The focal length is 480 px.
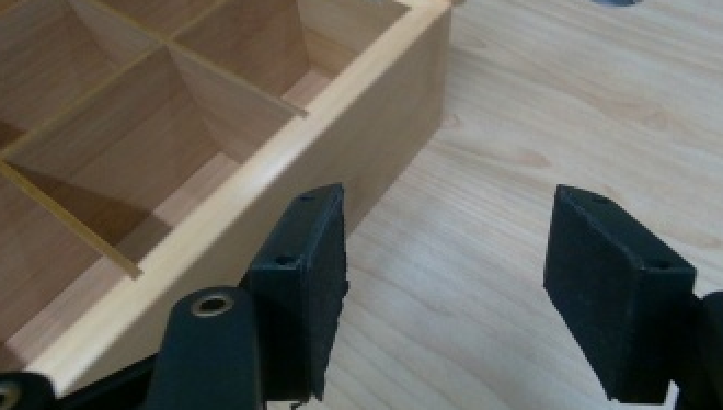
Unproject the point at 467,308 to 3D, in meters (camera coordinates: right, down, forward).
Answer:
(0.044, 0.043, 0.195)

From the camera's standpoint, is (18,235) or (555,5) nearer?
(18,235)

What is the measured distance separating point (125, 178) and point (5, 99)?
0.070 meters

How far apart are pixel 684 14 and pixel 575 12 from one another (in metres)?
0.070

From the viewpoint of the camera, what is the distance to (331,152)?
0.552 feet

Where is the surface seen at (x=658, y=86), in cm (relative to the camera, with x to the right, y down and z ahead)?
(16.8, -6.7, 25.4)

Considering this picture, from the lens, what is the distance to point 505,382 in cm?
17.8

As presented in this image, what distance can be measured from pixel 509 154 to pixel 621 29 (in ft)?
0.421

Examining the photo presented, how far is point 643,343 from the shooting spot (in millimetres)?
71

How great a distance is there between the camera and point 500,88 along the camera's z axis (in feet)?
0.857

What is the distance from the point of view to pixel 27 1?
8.16 inches

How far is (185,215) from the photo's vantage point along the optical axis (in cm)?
22.2

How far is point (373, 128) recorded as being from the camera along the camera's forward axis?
186mm

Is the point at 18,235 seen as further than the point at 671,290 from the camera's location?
Yes

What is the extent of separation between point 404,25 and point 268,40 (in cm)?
7.8

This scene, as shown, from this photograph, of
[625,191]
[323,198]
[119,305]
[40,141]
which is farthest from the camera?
[625,191]

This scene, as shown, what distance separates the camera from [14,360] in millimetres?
192

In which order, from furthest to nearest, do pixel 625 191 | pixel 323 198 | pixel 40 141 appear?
pixel 625 191, pixel 40 141, pixel 323 198

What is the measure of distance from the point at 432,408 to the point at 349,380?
0.033m

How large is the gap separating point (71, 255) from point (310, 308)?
0.543ft

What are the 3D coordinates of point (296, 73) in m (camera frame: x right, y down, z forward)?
(-0.034, -0.071, 0.261)

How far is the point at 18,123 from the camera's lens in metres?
0.229

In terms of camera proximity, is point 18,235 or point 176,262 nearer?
point 176,262
